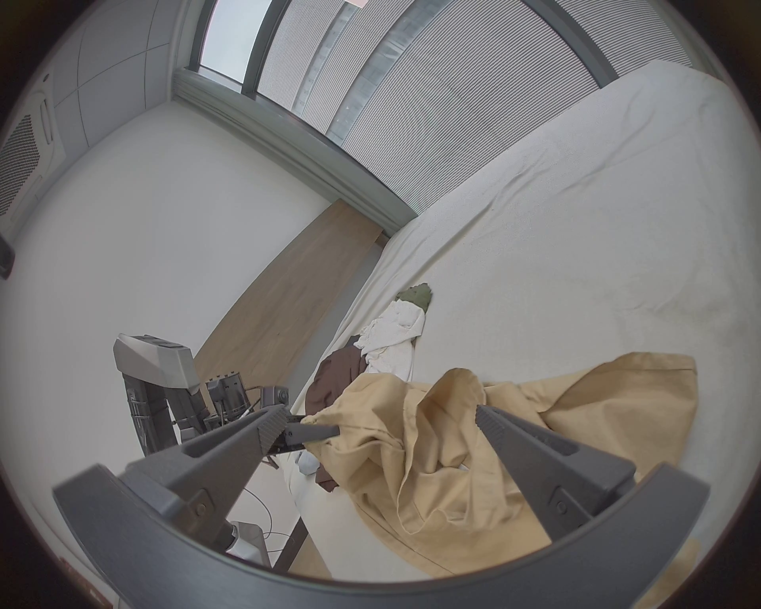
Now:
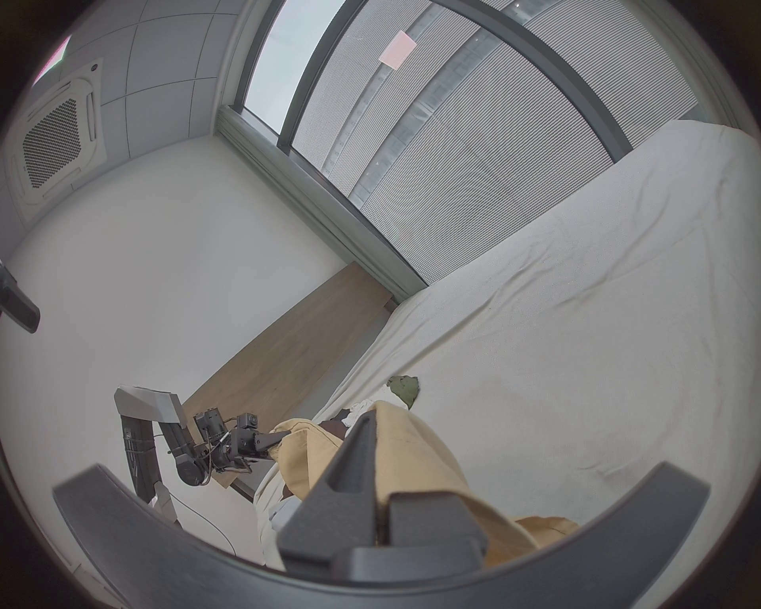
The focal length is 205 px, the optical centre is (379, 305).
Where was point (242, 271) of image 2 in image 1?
[224, 224]
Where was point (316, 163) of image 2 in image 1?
[285, 105]
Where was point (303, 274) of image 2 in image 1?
[288, 218]
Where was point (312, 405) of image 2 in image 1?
[319, 341]
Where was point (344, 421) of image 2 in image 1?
[356, 344]
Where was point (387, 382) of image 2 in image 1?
[394, 298]
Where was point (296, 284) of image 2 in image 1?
[283, 228]
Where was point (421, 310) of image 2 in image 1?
[417, 234]
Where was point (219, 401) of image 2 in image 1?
[223, 358]
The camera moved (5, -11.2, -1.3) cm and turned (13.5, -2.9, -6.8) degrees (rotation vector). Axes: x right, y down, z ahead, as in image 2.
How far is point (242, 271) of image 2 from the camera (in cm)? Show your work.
Match in image 1: (224, 224)
Lens distortion: too large to triangulate
Estimated depth ≈ 109.2 cm
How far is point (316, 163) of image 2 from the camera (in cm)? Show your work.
Match in image 1: (285, 105)
Lens distortion: too large to triangulate
Estimated depth ≈ 134.3 cm
